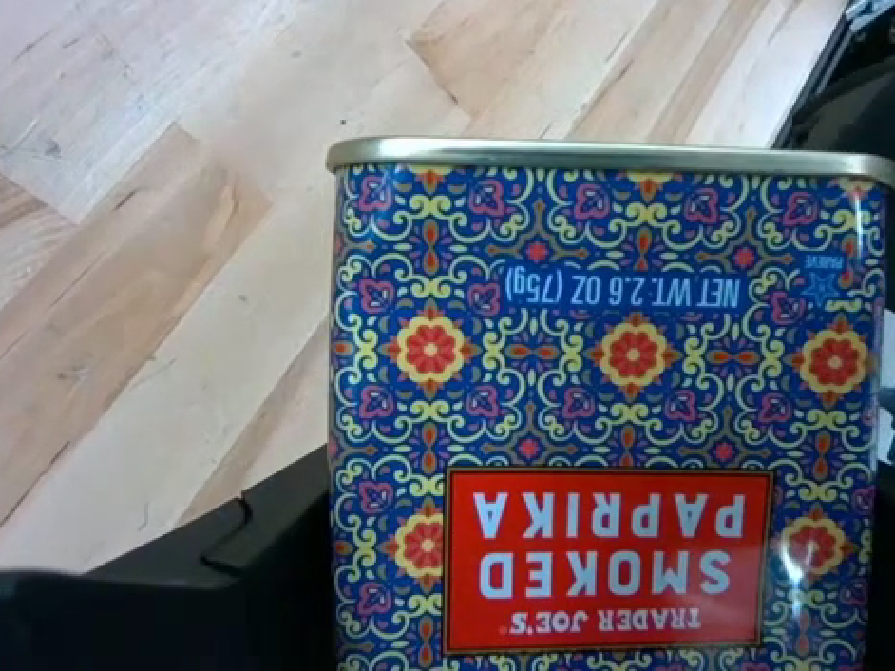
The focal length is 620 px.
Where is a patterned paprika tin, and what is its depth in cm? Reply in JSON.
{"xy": [612, 398], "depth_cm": 6.7}
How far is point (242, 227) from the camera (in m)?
0.236
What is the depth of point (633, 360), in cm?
6.7
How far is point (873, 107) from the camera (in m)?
0.132
